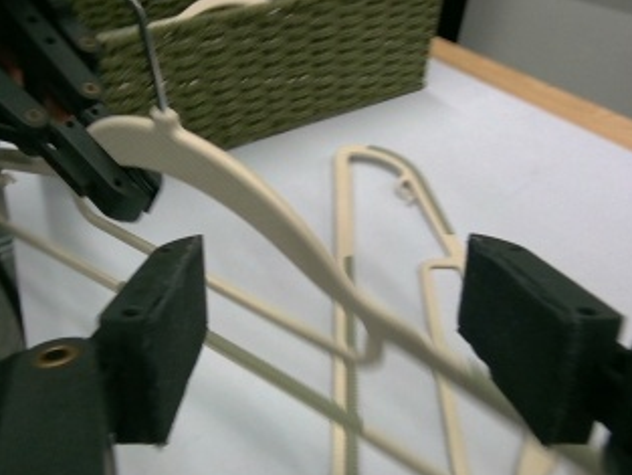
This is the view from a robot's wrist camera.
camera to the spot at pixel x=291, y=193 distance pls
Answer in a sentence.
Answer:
In this image, the depth of the spot at pixel x=291, y=193 is roughly 36.7cm.
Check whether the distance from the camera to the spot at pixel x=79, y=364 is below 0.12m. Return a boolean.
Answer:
true
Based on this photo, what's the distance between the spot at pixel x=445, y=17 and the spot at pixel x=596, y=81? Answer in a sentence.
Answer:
Going straight from the spot at pixel x=445, y=17 to the spot at pixel x=596, y=81 covers 50.4cm.
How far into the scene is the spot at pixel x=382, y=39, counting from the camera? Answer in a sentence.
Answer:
Measured from the camera, the spot at pixel x=382, y=39 is 43.1cm away.
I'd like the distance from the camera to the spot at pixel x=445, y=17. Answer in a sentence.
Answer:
The spot at pixel x=445, y=17 sits 136.8cm from the camera.
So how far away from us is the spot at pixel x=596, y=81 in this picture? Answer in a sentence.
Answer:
The estimated depth of the spot at pixel x=596, y=81 from the camera is 137.8cm.
